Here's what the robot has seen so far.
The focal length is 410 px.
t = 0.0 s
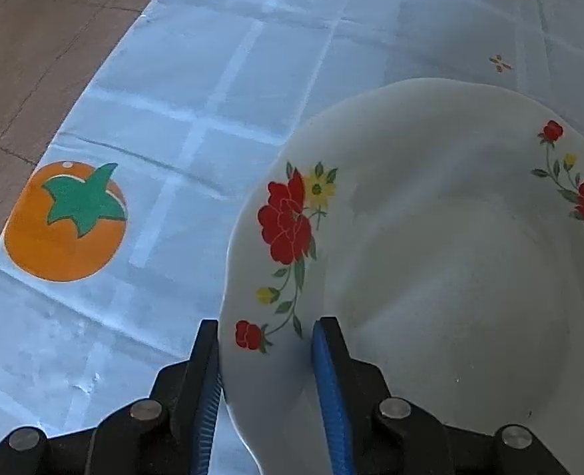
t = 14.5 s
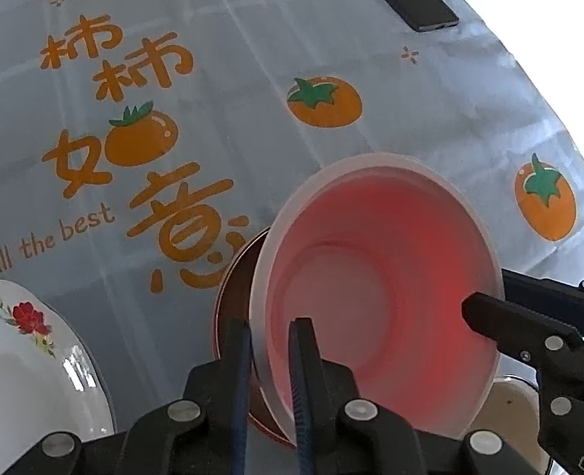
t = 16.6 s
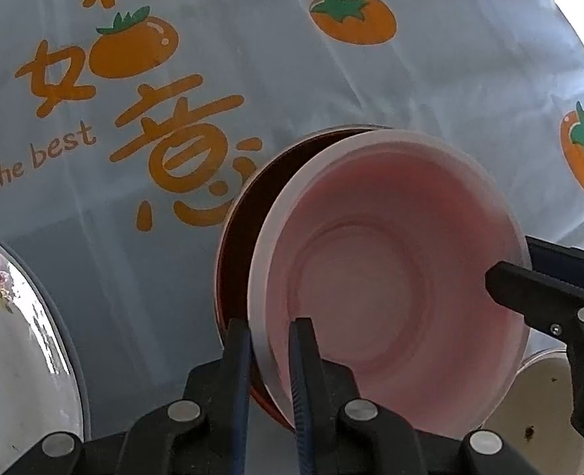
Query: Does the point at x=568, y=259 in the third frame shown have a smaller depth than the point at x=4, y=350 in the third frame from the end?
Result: yes
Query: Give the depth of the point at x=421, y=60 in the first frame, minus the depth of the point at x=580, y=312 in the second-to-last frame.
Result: 13.7 cm
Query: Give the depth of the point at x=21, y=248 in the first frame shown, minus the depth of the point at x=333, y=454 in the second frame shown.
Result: 14.0 cm
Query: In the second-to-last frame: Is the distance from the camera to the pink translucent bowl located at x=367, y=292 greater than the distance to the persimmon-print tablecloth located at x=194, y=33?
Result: no
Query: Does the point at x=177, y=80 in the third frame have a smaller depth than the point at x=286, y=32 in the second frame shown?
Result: yes
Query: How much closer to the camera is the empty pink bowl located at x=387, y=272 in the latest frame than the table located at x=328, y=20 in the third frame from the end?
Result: 9.8 cm
